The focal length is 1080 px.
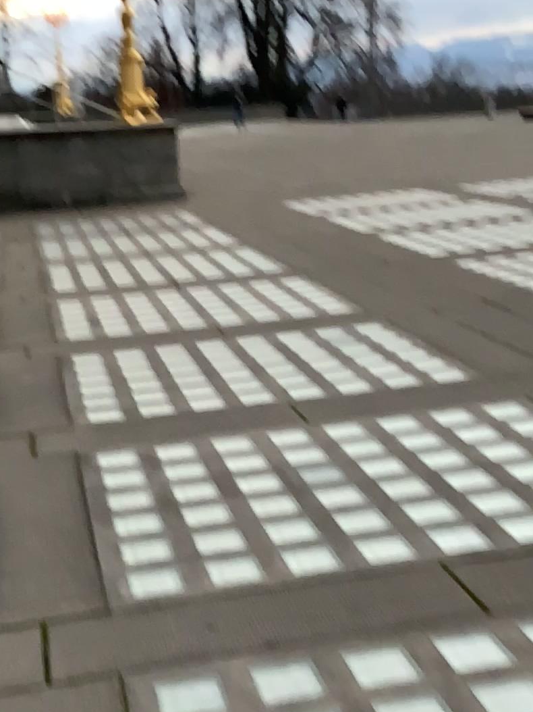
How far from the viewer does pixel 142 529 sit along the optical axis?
410 cm

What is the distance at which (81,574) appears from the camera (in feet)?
12.0

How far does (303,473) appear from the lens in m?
4.31

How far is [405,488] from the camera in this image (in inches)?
165

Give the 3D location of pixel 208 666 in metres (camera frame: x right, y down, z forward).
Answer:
(-0.16, 0.87, 2.99)

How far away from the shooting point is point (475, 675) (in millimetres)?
2873

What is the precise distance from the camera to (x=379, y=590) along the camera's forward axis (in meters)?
3.37

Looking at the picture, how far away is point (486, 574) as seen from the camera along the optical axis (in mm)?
3470

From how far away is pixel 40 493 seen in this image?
4.29 metres

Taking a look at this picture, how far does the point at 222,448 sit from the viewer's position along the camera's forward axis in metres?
4.58
